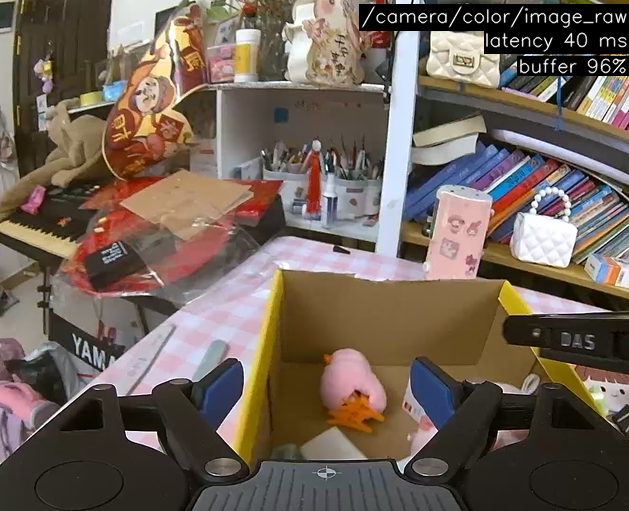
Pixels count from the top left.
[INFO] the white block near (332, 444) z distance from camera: 0.252 m
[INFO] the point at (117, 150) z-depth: 0.729 m
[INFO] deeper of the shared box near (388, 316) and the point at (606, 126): the point at (606, 126)
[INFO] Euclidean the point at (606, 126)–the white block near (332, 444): 0.632 m
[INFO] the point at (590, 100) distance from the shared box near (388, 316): 0.569 m
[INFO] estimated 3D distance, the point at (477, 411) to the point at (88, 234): 0.742 m
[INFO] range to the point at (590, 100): 0.455 m
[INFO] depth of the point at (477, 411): 0.075 m
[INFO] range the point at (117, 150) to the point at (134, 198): 0.153 m
